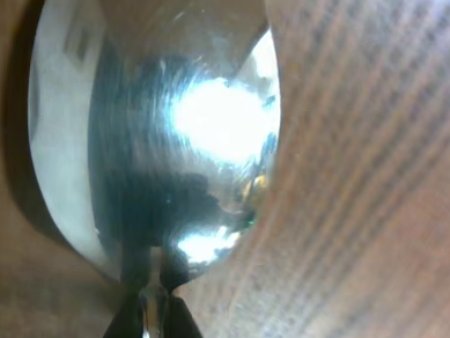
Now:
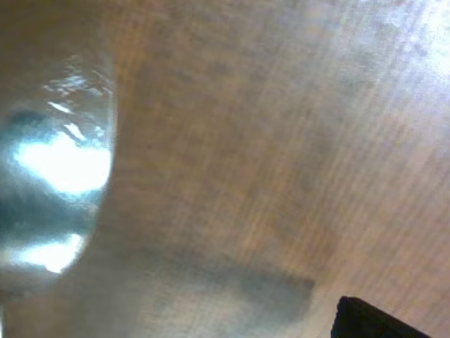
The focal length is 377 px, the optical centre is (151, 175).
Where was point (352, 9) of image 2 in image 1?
out of view
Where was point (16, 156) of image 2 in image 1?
moved
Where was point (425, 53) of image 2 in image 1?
out of view
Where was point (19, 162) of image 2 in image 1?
moved
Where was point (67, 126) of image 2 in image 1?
moved
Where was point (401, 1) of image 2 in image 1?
out of view
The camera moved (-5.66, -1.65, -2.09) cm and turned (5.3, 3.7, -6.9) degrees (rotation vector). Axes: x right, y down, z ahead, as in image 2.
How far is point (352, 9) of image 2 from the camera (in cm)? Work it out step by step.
Same point in image 1: out of view, so can't triangulate
Depth by eye ≈ 7.3 cm
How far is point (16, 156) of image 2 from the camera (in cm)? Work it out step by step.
Same point in image 1: it moved, so can't triangulate
Depth by eye ≈ 7.8 cm
